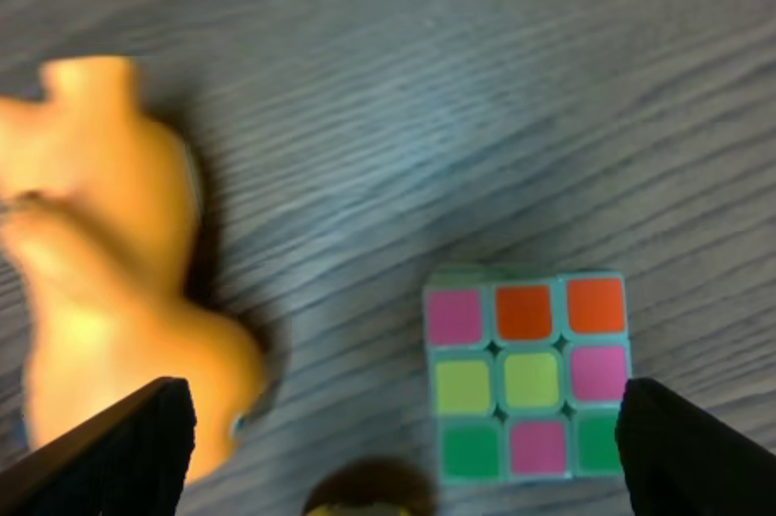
Input: The colour cube: how wide?
a. 5.4 centimetres b. 3.1 centimetres c. 9.5 centimetres d. 16.6 centimetres
Output: a
